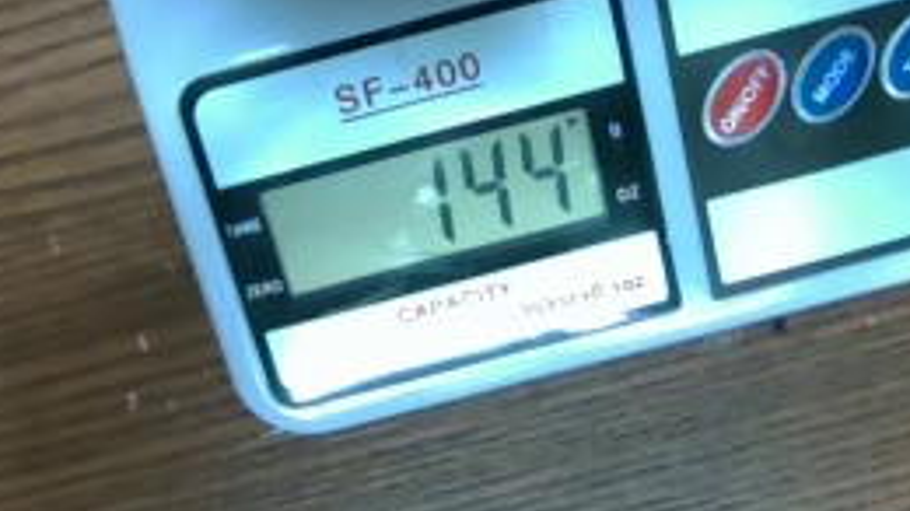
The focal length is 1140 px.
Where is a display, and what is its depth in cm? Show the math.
Position in the image: (481, 190)
Edges: (276, 245), (594, 159)
Size in the image = √((594 − 276)² + (245 − 159)²) = 329 px
Actual size ≈ 5.2 cm
Distance from the camera = focal length × actual size / size in the image = 1140 × 5.2 / 329 = 18.0 cm
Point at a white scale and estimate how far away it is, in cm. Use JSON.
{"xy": [582, 110], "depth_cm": 17.6}
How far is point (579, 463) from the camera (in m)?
0.21
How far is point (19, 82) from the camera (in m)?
0.19
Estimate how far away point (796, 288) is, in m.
0.19
